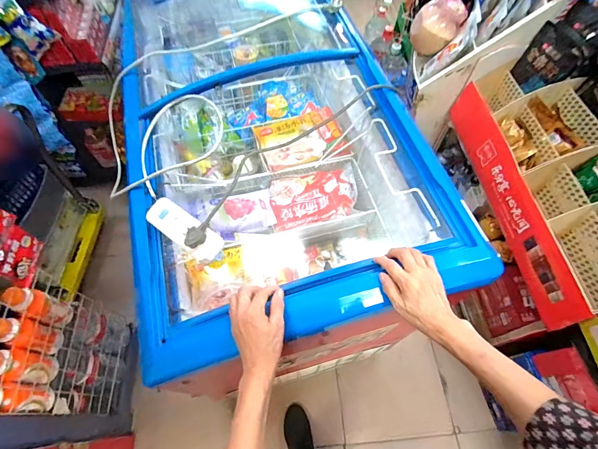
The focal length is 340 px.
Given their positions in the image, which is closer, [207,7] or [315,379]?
[315,379]

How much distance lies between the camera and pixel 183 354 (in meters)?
0.593

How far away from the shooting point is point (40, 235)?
49.27 inches

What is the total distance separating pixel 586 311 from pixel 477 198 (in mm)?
629

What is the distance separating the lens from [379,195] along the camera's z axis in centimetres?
82.8

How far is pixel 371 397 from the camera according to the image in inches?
49.75

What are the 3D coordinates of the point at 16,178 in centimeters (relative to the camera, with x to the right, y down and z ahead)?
(-94.6, -15.2, 114.2)

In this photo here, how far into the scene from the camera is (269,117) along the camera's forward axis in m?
1.022

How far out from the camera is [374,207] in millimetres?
825

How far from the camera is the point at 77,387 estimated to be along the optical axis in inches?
37.08

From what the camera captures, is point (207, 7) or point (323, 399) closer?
point (323, 399)

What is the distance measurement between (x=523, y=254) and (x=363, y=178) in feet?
1.816

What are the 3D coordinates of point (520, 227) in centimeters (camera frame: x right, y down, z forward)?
(65.9, 0.8, 101.3)

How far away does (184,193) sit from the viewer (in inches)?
32.48

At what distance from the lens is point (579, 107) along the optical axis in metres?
1.042

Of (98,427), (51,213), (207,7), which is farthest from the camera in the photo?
(207,7)

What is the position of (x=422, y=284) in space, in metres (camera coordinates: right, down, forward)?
(0.178, 0.087, 0.491)

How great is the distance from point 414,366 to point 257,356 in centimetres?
105.6

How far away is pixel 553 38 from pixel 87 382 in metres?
1.748

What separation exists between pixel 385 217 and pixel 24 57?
4.033ft

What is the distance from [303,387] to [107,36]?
1.483 m

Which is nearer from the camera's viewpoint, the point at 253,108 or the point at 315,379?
the point at 253,108

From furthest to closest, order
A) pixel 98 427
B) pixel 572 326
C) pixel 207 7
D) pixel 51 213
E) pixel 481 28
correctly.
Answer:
1. pixel 207 7
2. pixel 51 213
3. pixel 481 28
4. pixel 98 427
5. pixel 572 326
